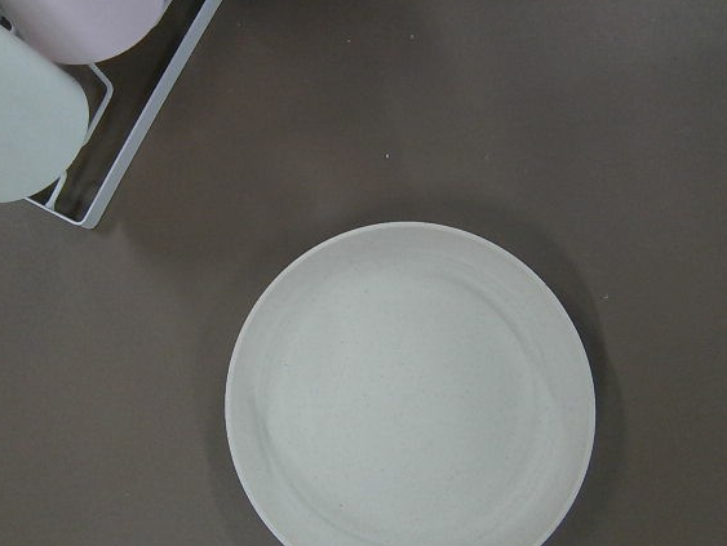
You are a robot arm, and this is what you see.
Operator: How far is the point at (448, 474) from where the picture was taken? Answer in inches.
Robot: 13.5 in, roughly.
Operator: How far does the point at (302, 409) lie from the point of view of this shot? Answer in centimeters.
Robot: 35.3 cm.
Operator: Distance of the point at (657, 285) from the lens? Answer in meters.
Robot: That's 0.351 m.
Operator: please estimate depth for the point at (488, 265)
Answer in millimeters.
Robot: 343 mm or so.
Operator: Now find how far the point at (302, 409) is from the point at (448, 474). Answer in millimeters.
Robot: The distance is about 92 mm.
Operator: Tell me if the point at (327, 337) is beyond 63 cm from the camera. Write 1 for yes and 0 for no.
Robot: 0
